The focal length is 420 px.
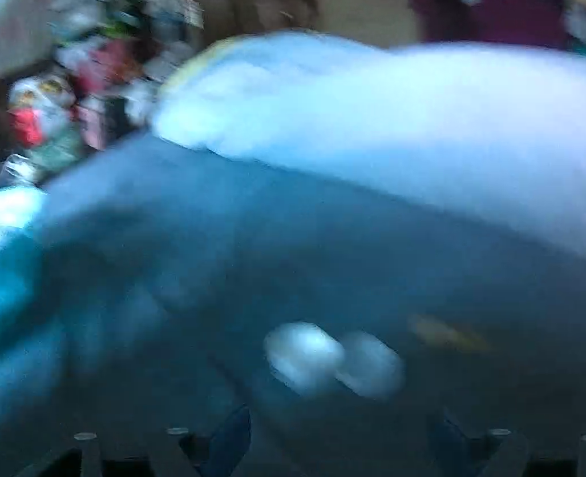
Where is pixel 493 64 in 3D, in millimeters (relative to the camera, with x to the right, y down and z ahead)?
(238, -226, 457)

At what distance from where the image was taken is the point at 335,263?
1.407ft

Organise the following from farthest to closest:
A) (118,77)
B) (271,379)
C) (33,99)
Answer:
(118,77)
(33,99)
(271,379)

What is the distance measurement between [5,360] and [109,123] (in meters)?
1.653

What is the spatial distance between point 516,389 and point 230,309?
252 mm

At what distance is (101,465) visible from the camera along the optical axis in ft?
0.231

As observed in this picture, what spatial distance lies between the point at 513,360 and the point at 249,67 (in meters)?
0.914

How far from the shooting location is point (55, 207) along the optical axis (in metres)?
0.798

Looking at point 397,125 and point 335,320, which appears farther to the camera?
point 397,125

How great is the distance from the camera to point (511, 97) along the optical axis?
0.420 m

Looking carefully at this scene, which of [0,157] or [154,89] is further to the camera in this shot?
[154,89]

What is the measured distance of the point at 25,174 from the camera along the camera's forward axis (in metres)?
1.466

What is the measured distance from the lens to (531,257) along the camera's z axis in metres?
0.390

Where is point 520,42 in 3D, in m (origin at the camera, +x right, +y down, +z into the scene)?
(0.849, -0.811, 1.379)

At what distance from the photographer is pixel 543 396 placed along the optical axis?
0.798ft

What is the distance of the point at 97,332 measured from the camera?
1.268ft

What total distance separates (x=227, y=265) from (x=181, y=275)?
53mm

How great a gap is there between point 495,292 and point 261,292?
0.715ft

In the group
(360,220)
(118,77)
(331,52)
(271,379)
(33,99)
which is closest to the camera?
(271,379)

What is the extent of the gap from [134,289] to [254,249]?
141mm

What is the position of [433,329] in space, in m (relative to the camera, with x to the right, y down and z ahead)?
(0.112, 0.072, 0.323)

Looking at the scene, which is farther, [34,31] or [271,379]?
[34,31]

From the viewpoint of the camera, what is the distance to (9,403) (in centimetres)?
31.6
